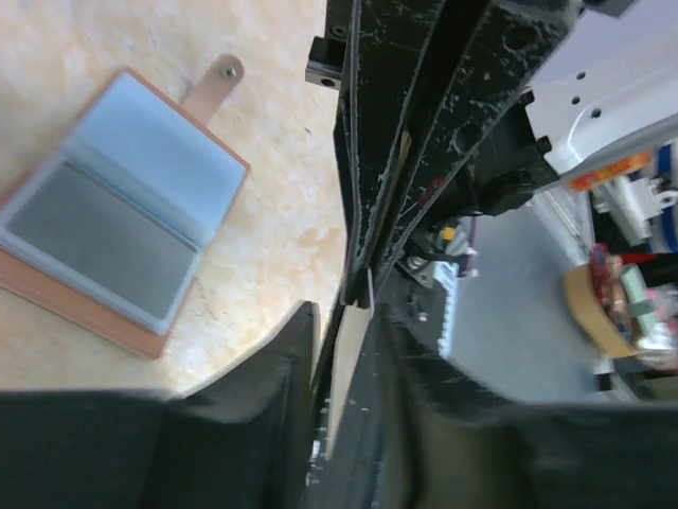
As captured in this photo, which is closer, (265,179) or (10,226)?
(10,226)

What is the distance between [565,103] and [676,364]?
4.568 metres

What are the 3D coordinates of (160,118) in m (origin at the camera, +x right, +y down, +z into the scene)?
(-0.112, -0.085, 0.288)

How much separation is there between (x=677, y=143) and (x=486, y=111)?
160.2 centimetres

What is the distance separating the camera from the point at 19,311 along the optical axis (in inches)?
8.37

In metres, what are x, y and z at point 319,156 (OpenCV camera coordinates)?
(-0.018, -0.088, 0.411)

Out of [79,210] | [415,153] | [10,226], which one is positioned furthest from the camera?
[79,210]

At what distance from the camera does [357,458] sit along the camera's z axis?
32.5cm

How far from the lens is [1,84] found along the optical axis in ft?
0.783

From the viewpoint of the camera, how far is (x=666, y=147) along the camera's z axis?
136.5 cm

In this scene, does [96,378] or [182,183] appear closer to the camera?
[96,378]

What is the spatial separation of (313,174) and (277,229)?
7.6 centimetres

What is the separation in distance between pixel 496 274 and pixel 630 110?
0.279 meters

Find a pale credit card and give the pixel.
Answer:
[349, 355]

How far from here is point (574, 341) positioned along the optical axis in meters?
0.713

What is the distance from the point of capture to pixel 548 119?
37.3 cm

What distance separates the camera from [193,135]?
0.302 metres

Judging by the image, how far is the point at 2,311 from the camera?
0.208m
